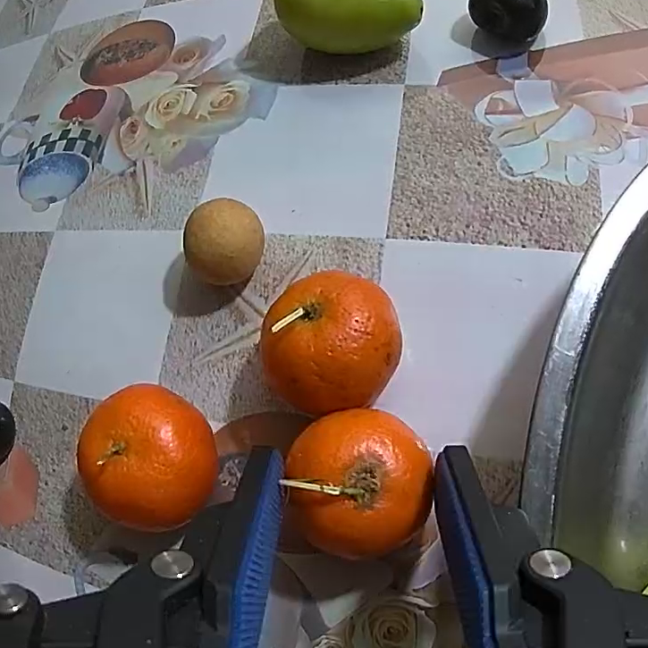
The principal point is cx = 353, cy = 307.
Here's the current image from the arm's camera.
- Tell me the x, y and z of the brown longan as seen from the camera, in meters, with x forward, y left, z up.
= [0.154, 0.037, 0.023]
